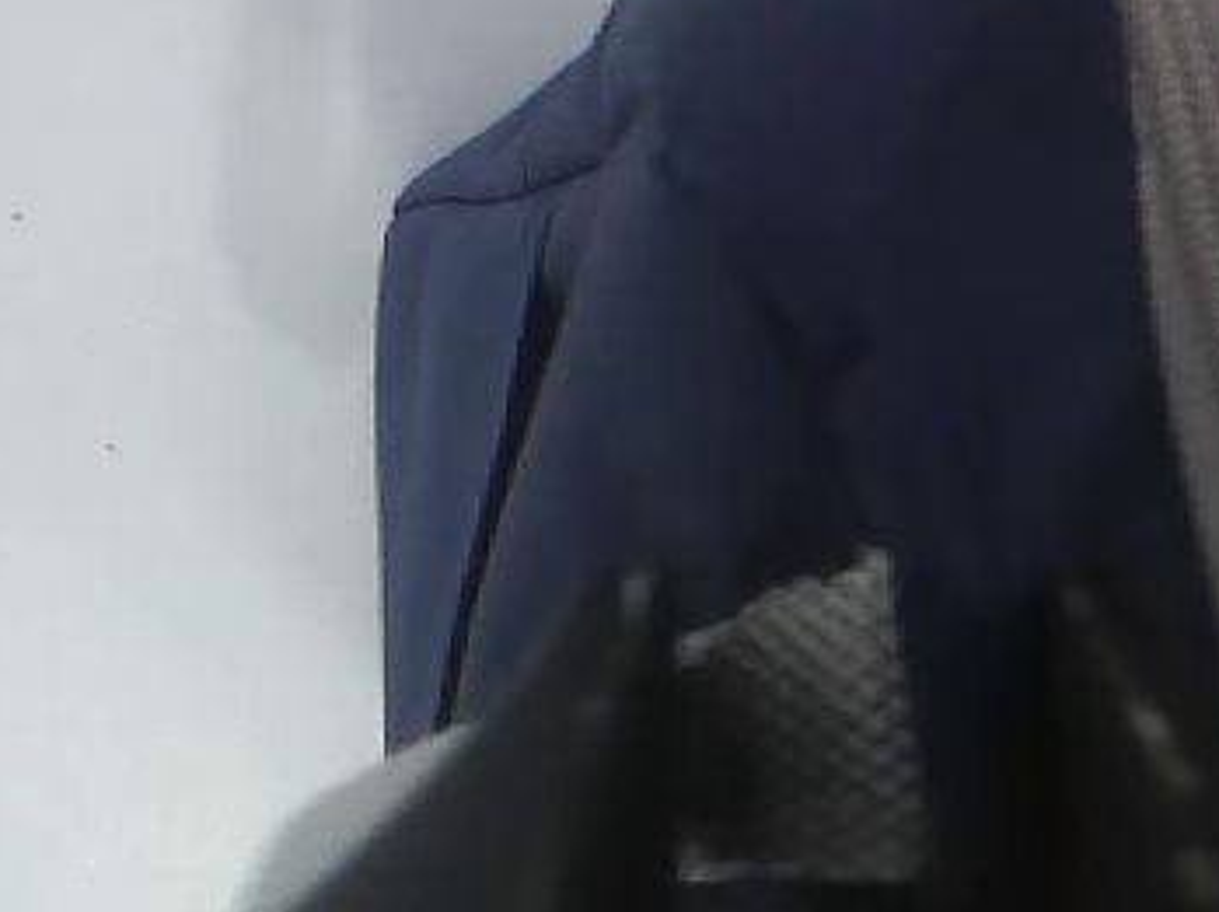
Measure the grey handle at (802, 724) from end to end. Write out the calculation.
Real size ~ 1.7 cm
Edges: (800, 579), (805, 883)
Apparent size = sqrt((805 - 800)**2 + (883 - 579)**2) = 304 px
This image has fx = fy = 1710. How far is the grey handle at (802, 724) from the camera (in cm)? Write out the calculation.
Distance from the camera = focal length * real size / apparent size = 1710 * 1.7 / 304 = 9.6 cm
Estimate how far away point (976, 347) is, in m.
0.108
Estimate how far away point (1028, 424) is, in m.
0.107
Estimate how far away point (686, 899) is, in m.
0.102
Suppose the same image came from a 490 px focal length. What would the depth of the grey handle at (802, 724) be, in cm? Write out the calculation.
Distance from the camera = focal length * real size / apparent size = 490 * 1.7 / 304 = 2.7 cm
